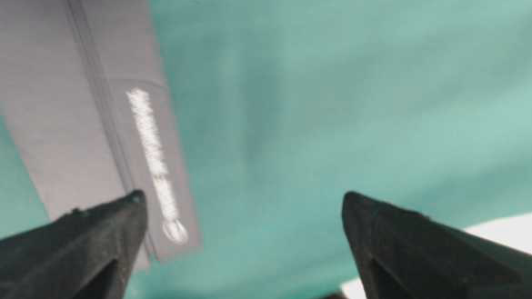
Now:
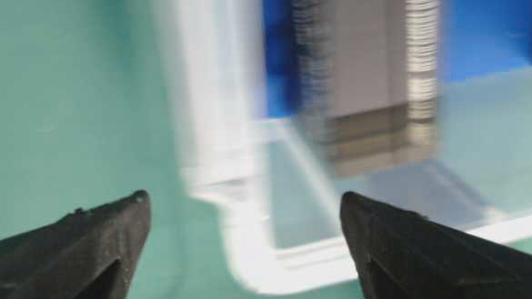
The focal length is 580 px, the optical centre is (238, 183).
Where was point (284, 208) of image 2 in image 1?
out of view
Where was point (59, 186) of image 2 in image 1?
out of view
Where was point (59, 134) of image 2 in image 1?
out of view
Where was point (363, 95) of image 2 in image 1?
out of view
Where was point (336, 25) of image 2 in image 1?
out of view
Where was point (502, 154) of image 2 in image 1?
out of view
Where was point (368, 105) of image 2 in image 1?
out of view
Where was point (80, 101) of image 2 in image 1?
out of view
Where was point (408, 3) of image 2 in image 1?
out of view
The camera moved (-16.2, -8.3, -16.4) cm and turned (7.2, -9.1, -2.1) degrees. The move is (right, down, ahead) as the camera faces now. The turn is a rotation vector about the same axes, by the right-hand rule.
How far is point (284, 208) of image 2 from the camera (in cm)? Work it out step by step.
Match in image 1: out of view, so can't triangulate
Estimated depth ≈ 27.7 cm
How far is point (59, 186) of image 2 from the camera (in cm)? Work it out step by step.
Match in image 1: out of view, so can't triangulate
Estimated depth ≈ 37.4 cm
